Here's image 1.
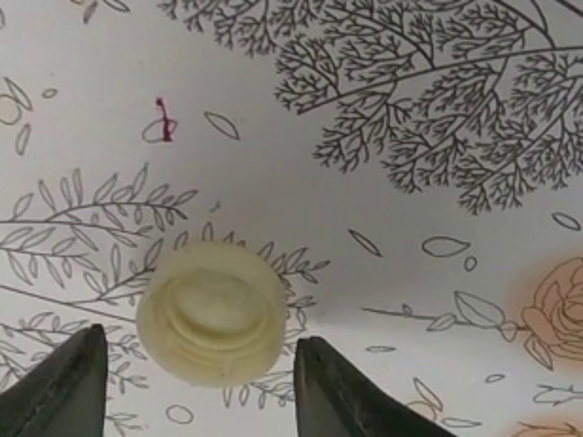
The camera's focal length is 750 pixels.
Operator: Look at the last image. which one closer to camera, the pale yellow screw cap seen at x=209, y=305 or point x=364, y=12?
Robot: point x=364, y=12
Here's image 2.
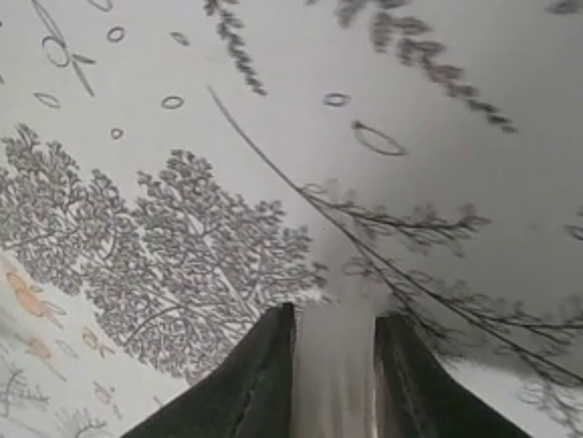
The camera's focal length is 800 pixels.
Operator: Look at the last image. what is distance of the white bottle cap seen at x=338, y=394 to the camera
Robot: ~14.7 cm
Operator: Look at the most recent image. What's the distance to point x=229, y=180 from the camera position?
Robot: ~15.1 cm
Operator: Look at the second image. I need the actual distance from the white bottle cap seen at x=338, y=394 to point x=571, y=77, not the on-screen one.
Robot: ~7.6 cm
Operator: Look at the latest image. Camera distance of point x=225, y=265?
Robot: ~16.9 cm
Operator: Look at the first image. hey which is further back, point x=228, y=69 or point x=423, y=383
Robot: point x=423, y=383
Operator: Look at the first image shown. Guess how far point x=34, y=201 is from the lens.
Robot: ~15.0 cm
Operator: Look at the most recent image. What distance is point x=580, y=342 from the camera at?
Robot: ~12.3 cm
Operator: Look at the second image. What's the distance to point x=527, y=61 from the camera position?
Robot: ~10.0 cm
